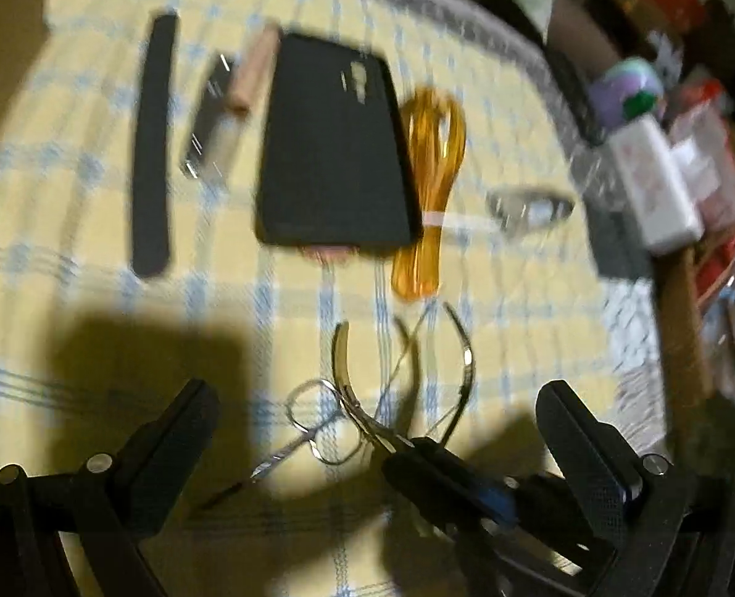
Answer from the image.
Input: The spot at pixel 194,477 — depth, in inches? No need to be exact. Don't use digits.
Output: Five inches.
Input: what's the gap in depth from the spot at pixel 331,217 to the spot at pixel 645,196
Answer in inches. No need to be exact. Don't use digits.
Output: Eight inches.
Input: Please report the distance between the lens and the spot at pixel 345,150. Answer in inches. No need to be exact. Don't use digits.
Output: Seven inches.
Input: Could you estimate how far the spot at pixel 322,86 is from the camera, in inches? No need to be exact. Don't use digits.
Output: Eight inches.
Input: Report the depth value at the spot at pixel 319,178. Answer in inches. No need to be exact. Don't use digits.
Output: Seven inches.
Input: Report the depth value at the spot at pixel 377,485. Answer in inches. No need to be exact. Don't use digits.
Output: Six inches.
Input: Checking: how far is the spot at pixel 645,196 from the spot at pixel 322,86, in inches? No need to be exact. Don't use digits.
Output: Sixteen inches.
